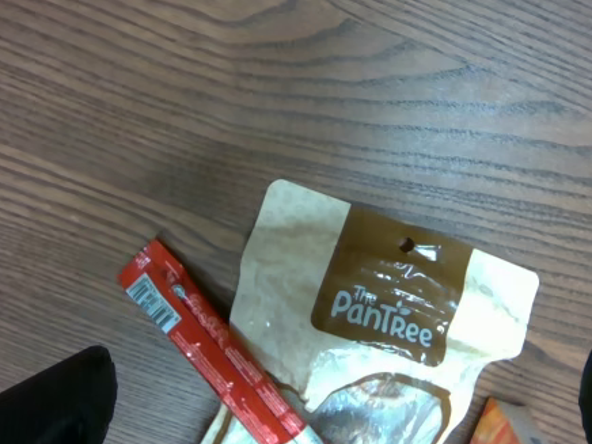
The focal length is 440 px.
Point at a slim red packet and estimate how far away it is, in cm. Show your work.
Position in the image: (159, 287)
Endpoints: (205, 376), (241, 345)
Apparent span = sqrt((241 - 205)^2 + (376 - 345)^2) = 48 px
True span: about 2.6 cm
Depth = focal length * true span / apparent span = 440 * 2.6 / 48 = 23.8 cm
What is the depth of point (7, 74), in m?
0.221
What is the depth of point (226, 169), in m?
0.231
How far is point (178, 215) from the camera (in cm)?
23.4
